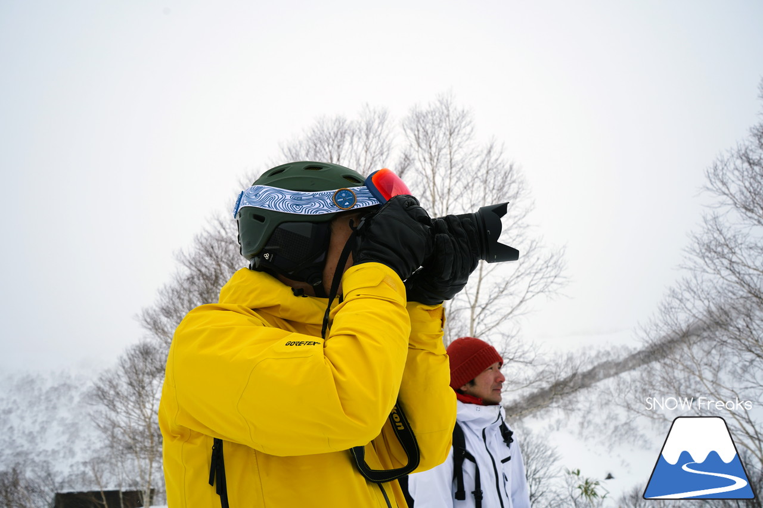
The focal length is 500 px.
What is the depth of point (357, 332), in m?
0.80
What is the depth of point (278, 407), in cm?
75.4
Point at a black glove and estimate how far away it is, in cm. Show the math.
Pixel: (446, 262)
Edge pixels: (424, 303), (468, 221)
Size in the image = sqrt((468 - 424)^2 + (303 - 221)^2) = 93 px
Actual size: about 18.9 cm
Depth = focal length * actual size / size in the image = 500 * 18.9 / 93 = 101.6 cm
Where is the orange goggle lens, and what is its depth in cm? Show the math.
Pixel: (385, 184)
Edge pixels: (365, 180), (410, 190)
Size in the image = sqrt((410 - 365)^2 + (190 - 180)^2) = 46 px
Actual size: about 10.0 cm
Depth = focal length * actual size / size in the image = 500 * 10.0 / 46 = 108.7 cm
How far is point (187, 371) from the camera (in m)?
0.81
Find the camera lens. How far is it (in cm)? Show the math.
Pixel: (490, 233)
Edge pixels: (480, 208), (502, 260)
Size in the image = sqrt((502 - 480)^2 + (260 - 208)^2) = 56 px
Actual size: about 11.7 cm
Depth = focal length * actual size / size in the image = 500 * 11.7 / 56 = 104.5 cm
